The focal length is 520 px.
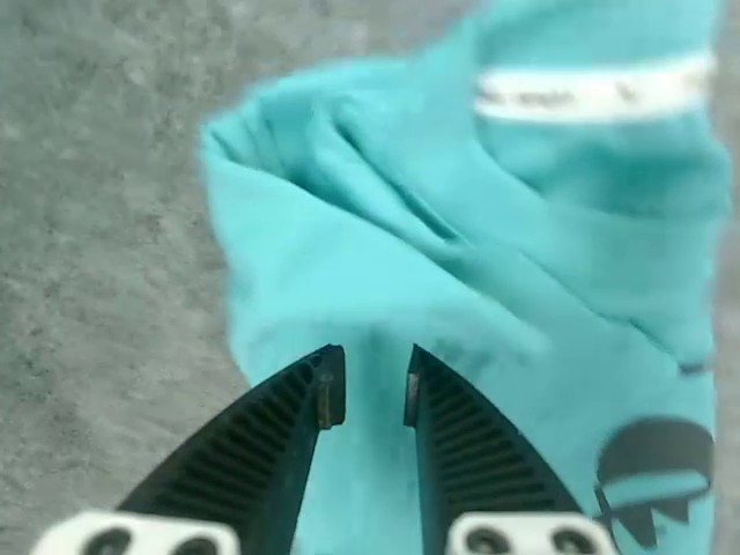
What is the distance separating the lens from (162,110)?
0.13 meters

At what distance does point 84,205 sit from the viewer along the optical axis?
137 millimetres

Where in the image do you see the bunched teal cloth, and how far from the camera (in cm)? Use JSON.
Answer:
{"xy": [520, 266], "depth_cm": 13.3}

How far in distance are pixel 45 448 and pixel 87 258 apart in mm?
67

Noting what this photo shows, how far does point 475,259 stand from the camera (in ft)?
0.43

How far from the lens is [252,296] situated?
0.14 meters

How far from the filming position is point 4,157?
131mm

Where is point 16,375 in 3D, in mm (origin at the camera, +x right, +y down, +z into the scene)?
(-108, 29, 154)

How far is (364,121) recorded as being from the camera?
120 mm

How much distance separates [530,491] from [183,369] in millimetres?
110

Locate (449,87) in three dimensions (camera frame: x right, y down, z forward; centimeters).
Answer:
(1.5, -4.3, 11.7)

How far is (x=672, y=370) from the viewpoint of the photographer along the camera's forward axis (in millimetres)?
147

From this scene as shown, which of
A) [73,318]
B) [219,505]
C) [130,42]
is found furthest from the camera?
[73,318]

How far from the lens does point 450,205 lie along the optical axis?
128 mm

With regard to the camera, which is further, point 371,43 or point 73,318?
point 73,318

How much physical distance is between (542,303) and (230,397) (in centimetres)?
9.7

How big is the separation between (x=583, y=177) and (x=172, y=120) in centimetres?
10.1
